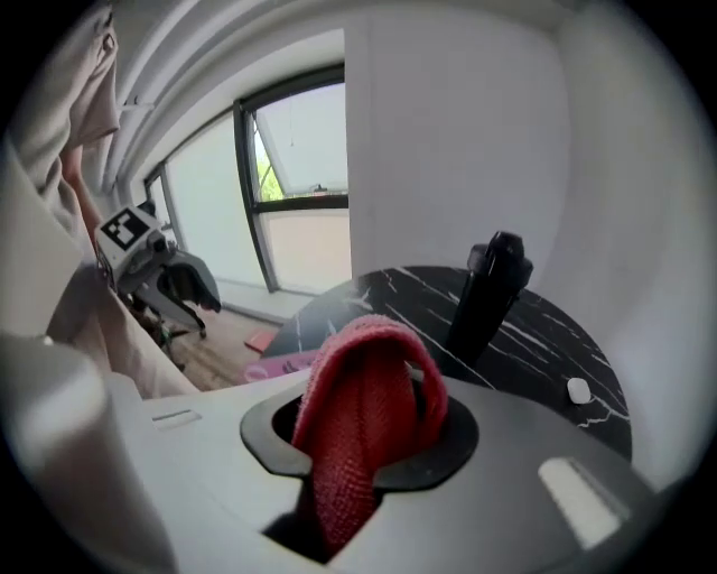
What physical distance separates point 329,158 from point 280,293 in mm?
1382

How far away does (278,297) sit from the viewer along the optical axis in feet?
5.57

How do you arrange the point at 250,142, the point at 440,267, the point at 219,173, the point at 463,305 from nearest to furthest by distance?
the point at 463,305 < the point at 440,267 < the point at 250,142 < the point at 219,173

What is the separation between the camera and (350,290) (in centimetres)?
45.9

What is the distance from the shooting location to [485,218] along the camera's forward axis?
59.6cm

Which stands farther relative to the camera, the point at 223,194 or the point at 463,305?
the point at 223,194

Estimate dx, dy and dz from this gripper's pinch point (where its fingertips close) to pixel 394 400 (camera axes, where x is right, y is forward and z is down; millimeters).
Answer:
(23, -41, -2)

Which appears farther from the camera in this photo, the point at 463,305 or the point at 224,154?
the point at 224,154

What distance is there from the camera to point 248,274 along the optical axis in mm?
1835

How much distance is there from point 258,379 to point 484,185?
0.91 metres

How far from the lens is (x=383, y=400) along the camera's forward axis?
65mm

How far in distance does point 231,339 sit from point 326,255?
3.797 ft

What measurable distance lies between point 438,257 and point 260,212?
1402 mm

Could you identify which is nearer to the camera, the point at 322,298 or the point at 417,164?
the point at 322,298

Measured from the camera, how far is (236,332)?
136.9 cm

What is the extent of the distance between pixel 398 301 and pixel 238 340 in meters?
1.53

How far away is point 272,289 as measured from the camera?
5.629 ft

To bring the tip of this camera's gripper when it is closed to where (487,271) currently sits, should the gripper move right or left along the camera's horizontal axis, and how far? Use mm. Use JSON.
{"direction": "right", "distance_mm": 163}

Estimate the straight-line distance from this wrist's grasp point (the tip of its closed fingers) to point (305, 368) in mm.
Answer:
155

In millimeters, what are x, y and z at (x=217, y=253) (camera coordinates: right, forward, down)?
(-1834, 1850, -405)

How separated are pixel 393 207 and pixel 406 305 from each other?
494mm

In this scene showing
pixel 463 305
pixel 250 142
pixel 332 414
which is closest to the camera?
pixel 332 414

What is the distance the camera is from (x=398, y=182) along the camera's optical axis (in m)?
0.63

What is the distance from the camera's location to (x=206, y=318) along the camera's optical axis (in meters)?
1.50

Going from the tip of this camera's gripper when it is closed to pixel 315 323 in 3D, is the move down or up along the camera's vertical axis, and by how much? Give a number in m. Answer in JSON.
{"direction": "down", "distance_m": 0.030}

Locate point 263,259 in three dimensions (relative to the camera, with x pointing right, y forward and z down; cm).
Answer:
(-89.5, 149.6, -24.1)

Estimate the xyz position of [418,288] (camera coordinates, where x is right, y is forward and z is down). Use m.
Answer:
(0.169, 0.455, 0.011)
